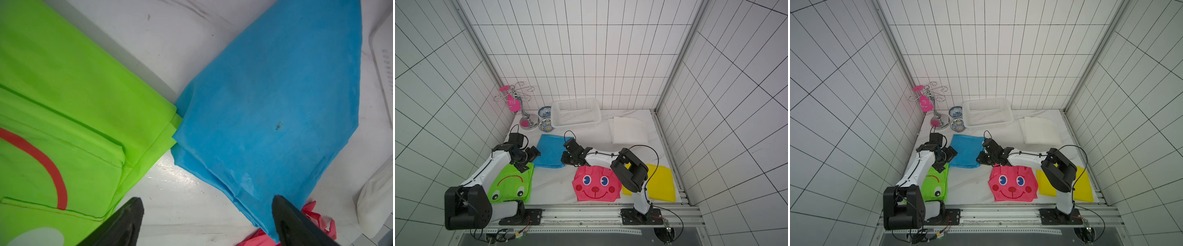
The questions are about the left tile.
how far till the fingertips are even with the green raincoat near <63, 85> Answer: 33 millimetres.
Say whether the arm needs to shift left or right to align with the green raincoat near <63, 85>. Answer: Left.
